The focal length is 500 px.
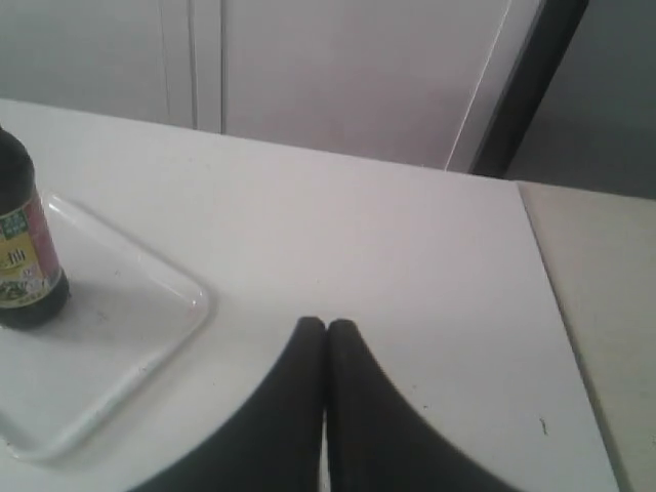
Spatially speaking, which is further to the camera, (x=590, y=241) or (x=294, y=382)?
(x=590, y=241)

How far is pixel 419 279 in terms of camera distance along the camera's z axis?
548 millimetres

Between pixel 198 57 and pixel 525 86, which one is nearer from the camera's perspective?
pixel 525 86

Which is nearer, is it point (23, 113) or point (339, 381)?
point (339, 381)

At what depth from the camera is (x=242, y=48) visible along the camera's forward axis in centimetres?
106.0

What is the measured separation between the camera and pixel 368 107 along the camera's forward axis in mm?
1110

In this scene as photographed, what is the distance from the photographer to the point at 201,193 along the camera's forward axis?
0.601m

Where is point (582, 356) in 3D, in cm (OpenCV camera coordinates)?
(25.5, 13.1, 50.8)

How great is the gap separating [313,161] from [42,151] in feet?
1.088

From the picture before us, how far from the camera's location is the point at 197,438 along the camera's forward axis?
0.396m

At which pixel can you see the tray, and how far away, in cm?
[154,339], 45.1 cm

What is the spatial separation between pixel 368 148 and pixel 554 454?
0.846m

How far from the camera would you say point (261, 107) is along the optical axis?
1141 mm

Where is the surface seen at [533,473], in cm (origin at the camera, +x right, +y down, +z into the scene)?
(16.8, 20.1, 41.3)

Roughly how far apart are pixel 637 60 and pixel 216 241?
2.748 feet

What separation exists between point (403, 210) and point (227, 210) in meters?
0.215

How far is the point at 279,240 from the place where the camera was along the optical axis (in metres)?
0.563

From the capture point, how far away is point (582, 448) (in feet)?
1.428
